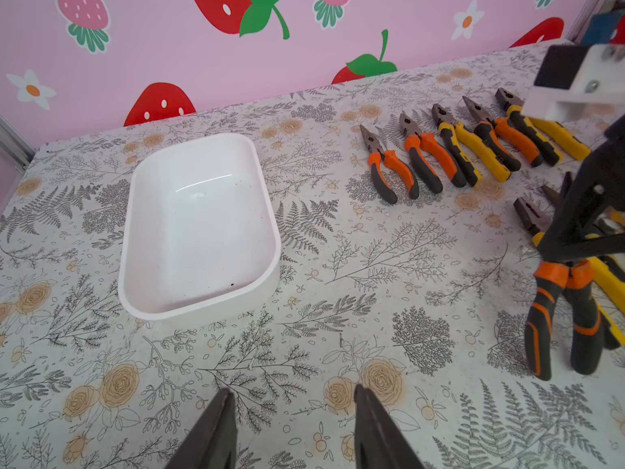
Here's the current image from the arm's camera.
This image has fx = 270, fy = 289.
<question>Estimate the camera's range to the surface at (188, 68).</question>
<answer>50.1 centimetres</answer>
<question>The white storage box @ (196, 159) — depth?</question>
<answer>38.4 centimetres</answer>
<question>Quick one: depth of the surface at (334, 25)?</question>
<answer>50.7 centimetres</answer>
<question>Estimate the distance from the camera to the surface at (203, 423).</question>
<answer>7.3 centimetres</answer>
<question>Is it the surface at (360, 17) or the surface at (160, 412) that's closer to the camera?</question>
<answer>the surface at (160, 412)</answer>
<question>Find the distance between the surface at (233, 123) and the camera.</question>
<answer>49.5 centimetres</answer>
